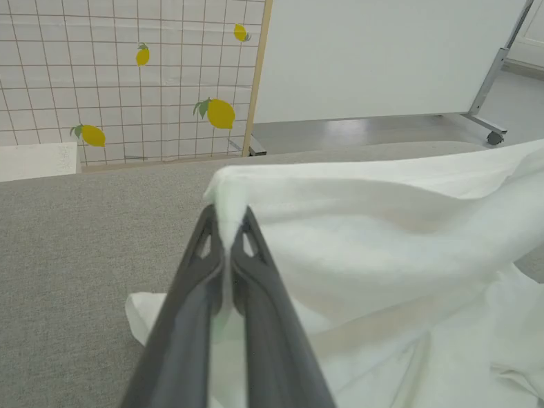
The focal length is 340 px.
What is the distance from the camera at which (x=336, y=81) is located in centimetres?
122.5

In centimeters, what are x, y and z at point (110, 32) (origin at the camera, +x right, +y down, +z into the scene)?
(-34.8, -37.3, 66.7)

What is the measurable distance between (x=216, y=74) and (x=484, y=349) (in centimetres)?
77.4

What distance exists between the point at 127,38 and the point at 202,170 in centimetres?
49.9

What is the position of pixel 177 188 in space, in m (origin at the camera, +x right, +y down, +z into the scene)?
(-0.103, -0.018, 0.357)

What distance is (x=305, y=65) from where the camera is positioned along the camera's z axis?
112.8 cm

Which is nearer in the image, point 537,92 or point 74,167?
point 74,167

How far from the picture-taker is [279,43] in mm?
1036

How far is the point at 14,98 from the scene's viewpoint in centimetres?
65.5

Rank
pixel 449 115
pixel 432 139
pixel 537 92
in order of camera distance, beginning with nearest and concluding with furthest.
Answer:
pixel 432 139 → pixel 449 115 → pixel 537 92

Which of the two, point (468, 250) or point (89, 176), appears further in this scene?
point (89, 176)

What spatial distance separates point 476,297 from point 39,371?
31.6cm

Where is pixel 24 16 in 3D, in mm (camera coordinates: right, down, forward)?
(-488, -374, 576)

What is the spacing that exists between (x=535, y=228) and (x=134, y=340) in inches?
10.84

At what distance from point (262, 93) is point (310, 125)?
0.358 metres

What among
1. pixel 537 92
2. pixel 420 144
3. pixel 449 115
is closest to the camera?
pixel 420 144

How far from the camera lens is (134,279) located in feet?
0.819

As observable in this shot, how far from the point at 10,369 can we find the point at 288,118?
3.775ft

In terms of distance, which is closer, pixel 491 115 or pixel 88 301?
pixel 88 301

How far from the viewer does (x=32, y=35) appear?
1.975ft

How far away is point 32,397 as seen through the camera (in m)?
0.174

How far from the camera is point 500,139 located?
1.557 meters

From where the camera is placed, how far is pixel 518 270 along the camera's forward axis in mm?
329
